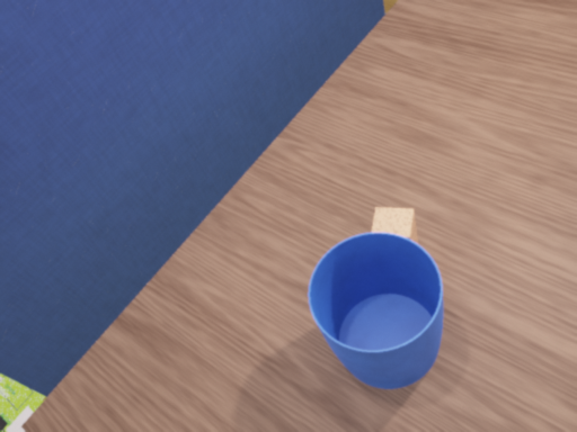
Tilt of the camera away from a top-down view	38 degrees
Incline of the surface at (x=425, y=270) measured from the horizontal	89 degrees
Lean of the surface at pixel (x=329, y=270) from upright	1 degree
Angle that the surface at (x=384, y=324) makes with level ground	0 degrees
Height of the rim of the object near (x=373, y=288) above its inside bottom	12.2 cm
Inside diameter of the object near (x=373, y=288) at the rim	12.3 cm
